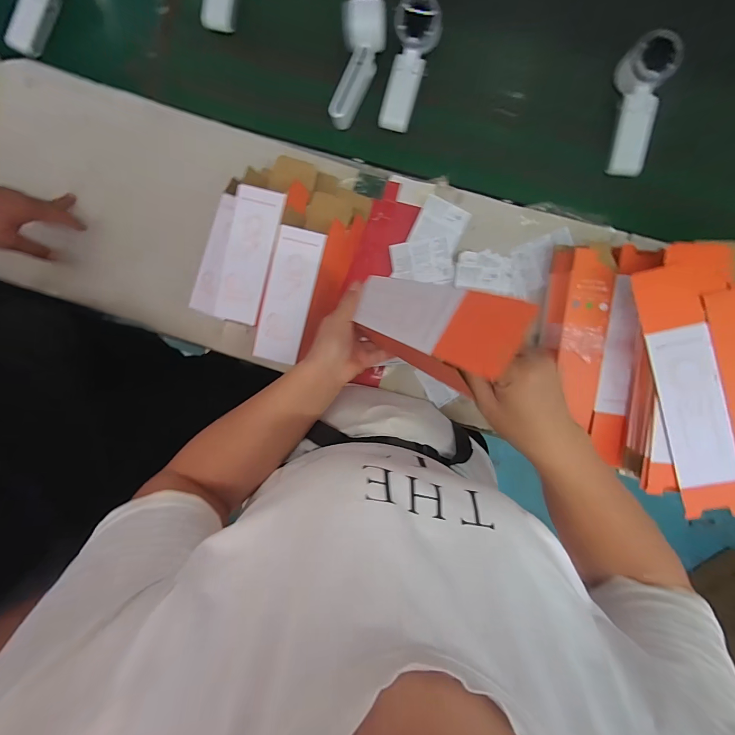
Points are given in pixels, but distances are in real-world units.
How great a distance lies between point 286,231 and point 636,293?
427 mm

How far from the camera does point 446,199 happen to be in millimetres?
551

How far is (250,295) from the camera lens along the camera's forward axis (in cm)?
47.6

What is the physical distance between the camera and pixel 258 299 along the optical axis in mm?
474

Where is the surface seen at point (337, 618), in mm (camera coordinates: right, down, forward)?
(-15, 121, 174)

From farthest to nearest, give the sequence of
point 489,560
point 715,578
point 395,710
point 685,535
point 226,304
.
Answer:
point 685,535 > point 715,578 > point 226,304 > point 489,560 > point 395,710

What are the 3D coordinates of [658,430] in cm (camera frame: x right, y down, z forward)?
(32.6, 7.0, 40.6)

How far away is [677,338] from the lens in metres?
0.39

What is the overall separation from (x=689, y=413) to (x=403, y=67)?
598 millimetres

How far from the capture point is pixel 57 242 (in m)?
0.59

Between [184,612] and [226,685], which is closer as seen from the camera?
[226,685]

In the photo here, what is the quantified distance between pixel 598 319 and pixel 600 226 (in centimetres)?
16.7

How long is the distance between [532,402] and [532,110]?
87.0 cm

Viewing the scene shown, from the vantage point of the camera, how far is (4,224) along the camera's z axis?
477 millimetres

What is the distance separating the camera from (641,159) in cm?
51.6

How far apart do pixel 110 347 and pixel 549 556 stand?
0.64m

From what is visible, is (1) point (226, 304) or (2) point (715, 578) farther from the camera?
(2) point (715, 578)

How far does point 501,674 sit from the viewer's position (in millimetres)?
173

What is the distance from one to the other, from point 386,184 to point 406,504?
0.49 m

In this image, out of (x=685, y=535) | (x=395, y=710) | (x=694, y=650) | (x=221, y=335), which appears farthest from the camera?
(x=685, y=535)

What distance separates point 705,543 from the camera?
52.03 inches

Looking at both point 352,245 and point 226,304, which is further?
point 352,245

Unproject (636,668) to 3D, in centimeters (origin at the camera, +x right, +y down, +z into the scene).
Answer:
(15.5, 17.3, 20.8)
